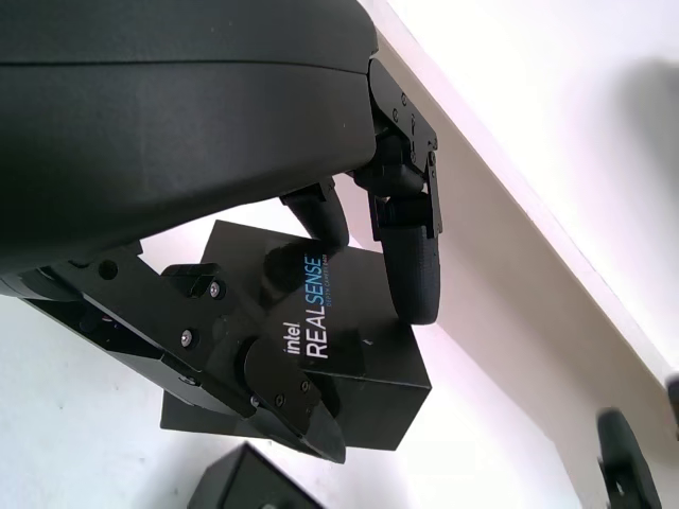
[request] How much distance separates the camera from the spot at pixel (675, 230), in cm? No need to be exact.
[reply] 53 cm
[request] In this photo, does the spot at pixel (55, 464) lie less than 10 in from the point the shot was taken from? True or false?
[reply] true
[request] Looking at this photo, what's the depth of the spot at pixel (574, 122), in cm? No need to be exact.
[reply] 48 cm
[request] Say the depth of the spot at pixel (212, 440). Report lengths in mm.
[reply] 244 mm
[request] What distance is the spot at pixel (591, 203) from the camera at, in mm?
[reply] 514 mm
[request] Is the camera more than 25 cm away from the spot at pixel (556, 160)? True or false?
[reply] true
